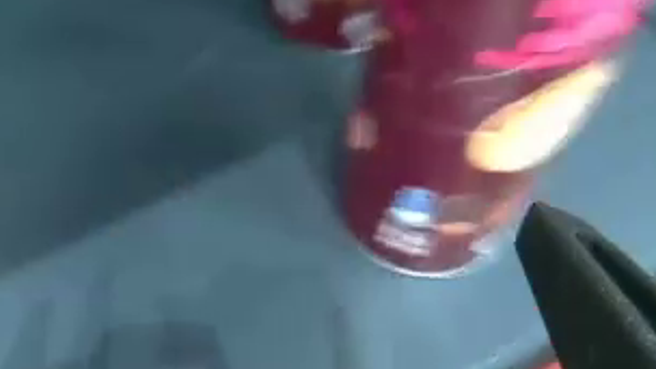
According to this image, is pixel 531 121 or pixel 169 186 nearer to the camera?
pixel 531 121

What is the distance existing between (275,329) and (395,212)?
2.27 inches

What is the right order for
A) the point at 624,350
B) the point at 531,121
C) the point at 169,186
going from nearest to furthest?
the point at 624,350 < the point at 531,121 < the point at 169,186

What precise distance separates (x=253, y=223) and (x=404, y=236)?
57 mm

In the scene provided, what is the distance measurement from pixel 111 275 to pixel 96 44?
118mm

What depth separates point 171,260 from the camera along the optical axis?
25.8 cm

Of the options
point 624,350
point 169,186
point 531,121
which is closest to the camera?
point 624,350

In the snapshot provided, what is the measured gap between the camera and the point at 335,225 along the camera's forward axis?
0.275 m

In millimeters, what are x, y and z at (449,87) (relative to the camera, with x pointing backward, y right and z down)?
(-199, 31, -25)

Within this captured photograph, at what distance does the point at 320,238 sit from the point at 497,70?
0.343ft

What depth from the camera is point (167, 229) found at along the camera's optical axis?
0.868 ft

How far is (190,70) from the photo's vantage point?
31.2 centimetres

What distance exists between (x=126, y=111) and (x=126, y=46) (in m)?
0.038

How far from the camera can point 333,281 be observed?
0.859 feet

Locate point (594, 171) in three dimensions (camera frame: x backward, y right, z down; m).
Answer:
(-0.315, 0.106, -0.004)

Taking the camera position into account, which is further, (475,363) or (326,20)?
(326,20)

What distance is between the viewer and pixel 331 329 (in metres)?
0.251

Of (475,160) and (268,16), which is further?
(268,16)

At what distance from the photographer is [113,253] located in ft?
0.838

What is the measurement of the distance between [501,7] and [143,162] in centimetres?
15.7

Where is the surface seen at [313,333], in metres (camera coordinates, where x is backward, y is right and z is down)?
(-0.249, -0.005, 0.052)

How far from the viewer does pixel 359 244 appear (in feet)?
0.893

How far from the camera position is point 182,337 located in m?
0.241
